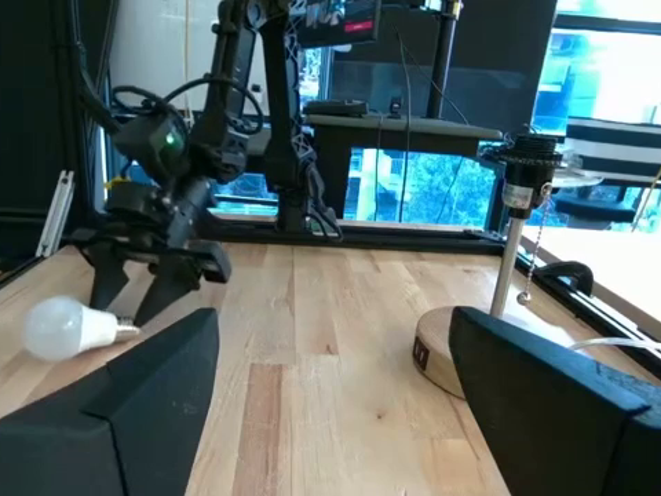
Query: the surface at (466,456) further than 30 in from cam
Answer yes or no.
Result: No
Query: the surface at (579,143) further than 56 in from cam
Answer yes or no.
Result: Yes
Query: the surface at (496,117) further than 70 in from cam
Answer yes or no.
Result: Yes
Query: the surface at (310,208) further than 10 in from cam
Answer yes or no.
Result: Yes
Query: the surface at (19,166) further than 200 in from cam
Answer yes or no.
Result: No
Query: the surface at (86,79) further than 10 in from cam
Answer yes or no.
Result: Yes
